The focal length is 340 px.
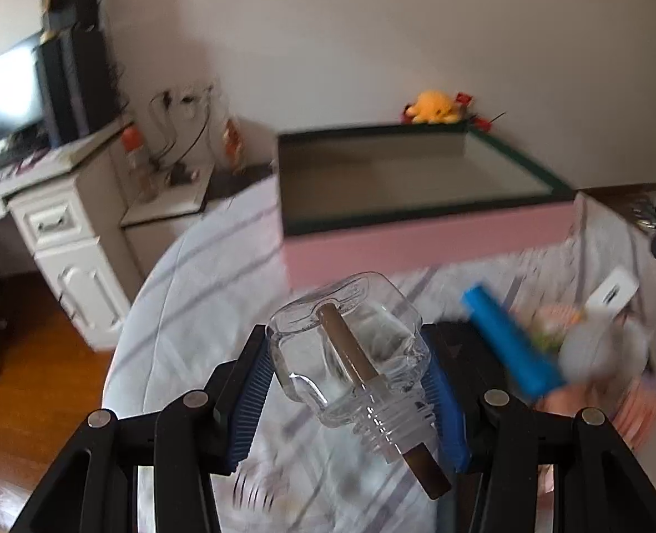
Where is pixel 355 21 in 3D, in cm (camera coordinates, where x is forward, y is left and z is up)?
(105.2, -9.6, 92.5)

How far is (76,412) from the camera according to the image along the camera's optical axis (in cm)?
86.6

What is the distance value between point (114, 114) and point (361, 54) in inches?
38.14

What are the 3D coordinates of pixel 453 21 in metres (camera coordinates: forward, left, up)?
(1.084, -0.515, 1.014)

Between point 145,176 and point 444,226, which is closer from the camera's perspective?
point 444,226

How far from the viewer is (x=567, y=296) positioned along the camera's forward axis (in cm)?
22.9

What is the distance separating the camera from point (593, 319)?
0.510 feet

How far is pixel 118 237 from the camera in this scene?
96.1 cm

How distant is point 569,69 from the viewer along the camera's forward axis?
4.093 ft

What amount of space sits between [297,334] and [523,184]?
0.342 m

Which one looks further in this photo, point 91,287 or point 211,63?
point 211,63

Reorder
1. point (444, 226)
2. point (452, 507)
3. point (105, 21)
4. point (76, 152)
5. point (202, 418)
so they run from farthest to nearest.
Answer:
point (105, 21) > point (76, 152) > point (444, 226) > point (452, 507) > point (202, 418)

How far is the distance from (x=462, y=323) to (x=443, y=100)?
3.883 feet

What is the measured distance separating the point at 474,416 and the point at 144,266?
123.3cm

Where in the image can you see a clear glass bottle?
(350, 368)

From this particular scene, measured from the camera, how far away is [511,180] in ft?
1.175

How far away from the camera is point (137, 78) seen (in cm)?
102.3

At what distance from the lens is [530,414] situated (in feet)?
0.214
